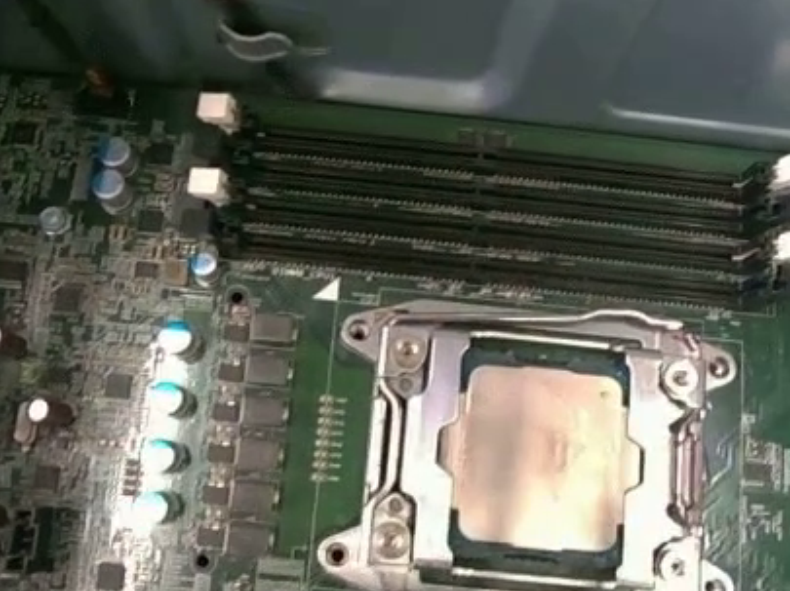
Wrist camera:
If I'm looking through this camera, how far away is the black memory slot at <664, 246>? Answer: 20.4 cm
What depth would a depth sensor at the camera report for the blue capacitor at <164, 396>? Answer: 18.7 cm
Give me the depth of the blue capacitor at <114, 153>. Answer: 19.6 cm
